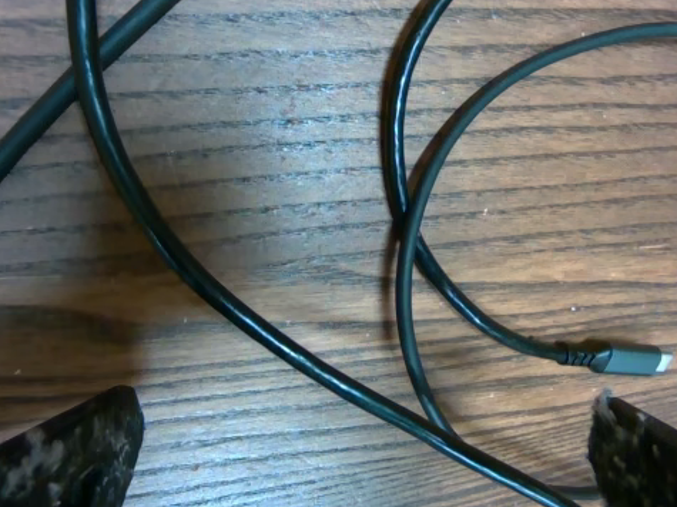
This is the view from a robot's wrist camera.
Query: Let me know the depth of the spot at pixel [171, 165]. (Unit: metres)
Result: 0.106 metres
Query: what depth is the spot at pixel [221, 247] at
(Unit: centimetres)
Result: 11.1 centimetres
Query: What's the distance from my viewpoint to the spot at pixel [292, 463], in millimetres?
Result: 124 millimetres
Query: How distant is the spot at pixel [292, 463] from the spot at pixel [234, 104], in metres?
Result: 0.092 metres
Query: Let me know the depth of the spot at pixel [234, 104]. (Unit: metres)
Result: 0.107 metres
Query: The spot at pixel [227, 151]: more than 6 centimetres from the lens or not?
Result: yes
